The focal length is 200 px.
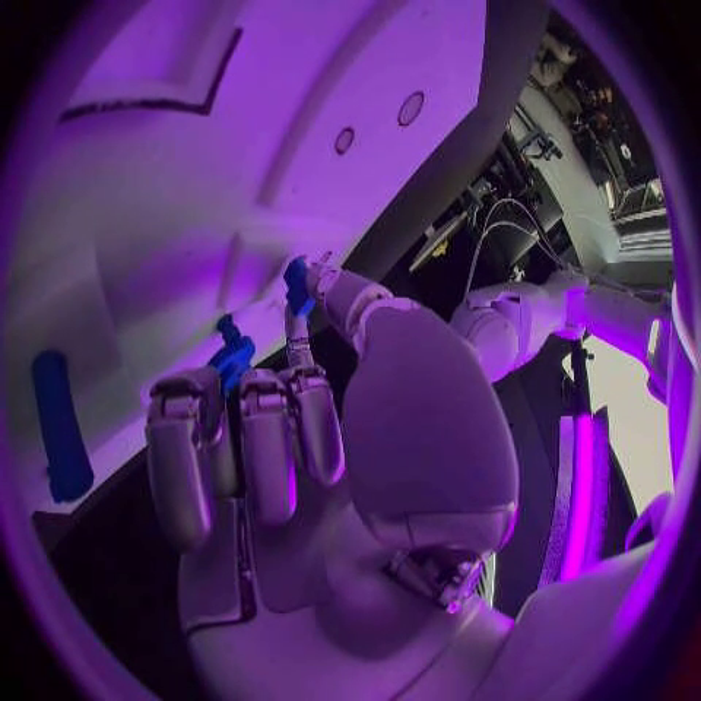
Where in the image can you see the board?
[162,249]

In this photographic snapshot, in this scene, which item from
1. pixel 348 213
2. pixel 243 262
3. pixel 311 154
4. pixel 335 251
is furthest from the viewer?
pixel 335 251

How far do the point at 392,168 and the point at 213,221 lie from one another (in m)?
0.13

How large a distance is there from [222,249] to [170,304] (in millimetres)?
37

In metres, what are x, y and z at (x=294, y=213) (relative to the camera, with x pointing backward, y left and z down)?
(-0.102, 0.029, -0.064)

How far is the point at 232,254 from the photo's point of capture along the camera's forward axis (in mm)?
93

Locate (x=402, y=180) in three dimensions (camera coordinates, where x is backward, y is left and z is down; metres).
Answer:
(-0.159, -0.056, -0.132)

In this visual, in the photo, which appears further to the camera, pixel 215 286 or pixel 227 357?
pixel 227 357

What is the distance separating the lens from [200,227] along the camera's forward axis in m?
0.07

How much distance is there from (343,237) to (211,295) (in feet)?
0.40

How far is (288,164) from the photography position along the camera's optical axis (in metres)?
0.07

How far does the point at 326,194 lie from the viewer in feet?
0.35

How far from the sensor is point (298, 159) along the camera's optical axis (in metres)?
0.07

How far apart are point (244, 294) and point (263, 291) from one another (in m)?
0.02

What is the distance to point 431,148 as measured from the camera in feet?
0.46

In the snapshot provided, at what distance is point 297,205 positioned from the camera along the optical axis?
3.82 inches

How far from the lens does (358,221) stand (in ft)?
0.56

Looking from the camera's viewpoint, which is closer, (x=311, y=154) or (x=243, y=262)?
(x=311, y=154)
